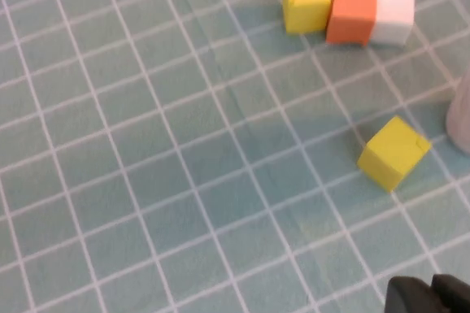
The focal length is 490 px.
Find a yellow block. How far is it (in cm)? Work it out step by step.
Position in the image: (393, 151)
Opposite edges: (371, 177), (412, 130)
Span in the image = √((412 − 371)² + (177 − 130)²) = 62 px
True span ≈ 4.7 cm
Depth = focal length × true span ÷ span in the image = 490 × 4.7 ÷ 62 = 37.1 cm
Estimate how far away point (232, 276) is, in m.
0.375
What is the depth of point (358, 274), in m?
0.374
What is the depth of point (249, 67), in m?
0.441
